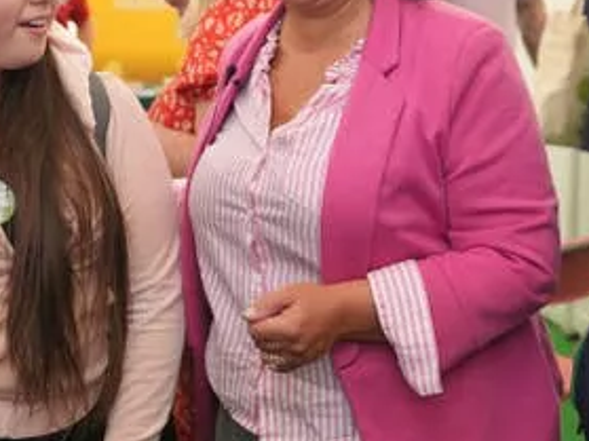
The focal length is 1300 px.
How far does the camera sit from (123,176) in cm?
173

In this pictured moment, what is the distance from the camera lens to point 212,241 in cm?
174

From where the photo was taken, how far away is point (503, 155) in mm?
1600

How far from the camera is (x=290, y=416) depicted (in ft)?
5.43

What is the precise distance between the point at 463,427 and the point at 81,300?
516mm

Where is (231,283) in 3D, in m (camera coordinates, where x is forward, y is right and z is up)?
(1.71, -0.08, -0.08)

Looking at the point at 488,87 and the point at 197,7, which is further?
the point at 197,7

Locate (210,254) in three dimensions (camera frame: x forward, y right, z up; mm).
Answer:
(1748, -111, -44)

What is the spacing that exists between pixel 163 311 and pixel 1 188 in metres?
0.27

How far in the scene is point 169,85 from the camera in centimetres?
242

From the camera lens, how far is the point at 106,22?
6.76 meters

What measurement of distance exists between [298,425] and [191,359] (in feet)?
1.16

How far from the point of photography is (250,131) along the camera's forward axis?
1701 mm

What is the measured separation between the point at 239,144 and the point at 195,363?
0.35 m

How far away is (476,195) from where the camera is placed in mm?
1600

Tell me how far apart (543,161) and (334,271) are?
31 centimetres

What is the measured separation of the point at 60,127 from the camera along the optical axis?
1.70 meters

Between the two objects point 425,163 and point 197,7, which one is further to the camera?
point 197,7

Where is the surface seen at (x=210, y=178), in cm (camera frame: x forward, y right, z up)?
(171, -11, 6)

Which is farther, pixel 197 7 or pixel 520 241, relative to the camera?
pixel 197 7

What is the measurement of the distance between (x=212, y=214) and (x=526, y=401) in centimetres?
48
